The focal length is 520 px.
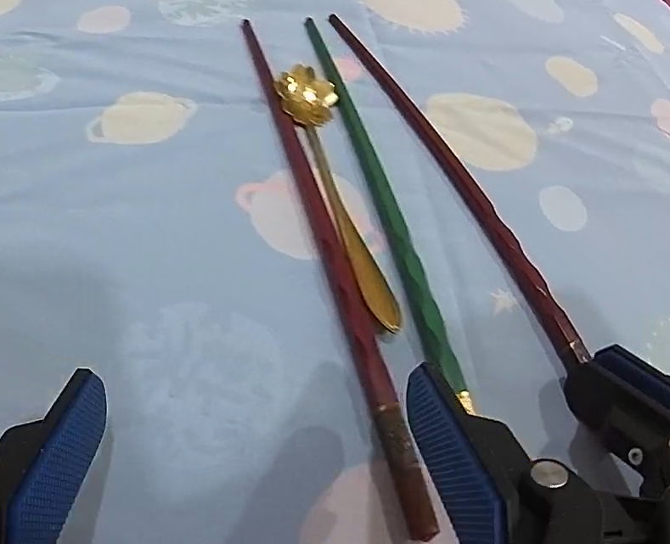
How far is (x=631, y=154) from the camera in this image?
0.23 m

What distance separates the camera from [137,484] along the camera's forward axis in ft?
0.41

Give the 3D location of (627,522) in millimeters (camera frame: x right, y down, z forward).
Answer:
(54, 45, 75)

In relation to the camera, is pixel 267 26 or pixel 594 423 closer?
pixel 594 423

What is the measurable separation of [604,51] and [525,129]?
13.2cm

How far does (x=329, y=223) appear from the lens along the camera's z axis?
17.8 cm

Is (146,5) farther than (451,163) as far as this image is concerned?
Yes

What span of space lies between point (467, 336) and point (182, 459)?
95 mm

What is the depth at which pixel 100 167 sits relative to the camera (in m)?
0.18

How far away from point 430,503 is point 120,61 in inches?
8.67

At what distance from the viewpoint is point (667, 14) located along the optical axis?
380 mm

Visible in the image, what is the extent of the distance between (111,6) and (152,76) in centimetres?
7.6

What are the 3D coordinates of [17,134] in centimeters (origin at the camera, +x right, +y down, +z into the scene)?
(-13.0, -5.6, 18.1)

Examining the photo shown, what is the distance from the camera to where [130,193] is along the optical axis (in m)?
0.17

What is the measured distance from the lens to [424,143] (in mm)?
211

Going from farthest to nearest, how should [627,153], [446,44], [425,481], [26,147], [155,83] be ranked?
[446,44], [627,153], [155,83], [26,147], [425,481]

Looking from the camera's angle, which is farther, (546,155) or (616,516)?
(546,155)

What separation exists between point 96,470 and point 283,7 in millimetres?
241

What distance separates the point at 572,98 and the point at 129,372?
25.0cm

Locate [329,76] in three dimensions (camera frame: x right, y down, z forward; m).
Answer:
(-0.001, -0.088, 0.225)

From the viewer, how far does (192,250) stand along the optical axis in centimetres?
16.6

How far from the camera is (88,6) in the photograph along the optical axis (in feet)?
0.78

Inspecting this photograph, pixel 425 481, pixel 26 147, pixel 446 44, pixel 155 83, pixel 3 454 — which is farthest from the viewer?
pixel 446 44
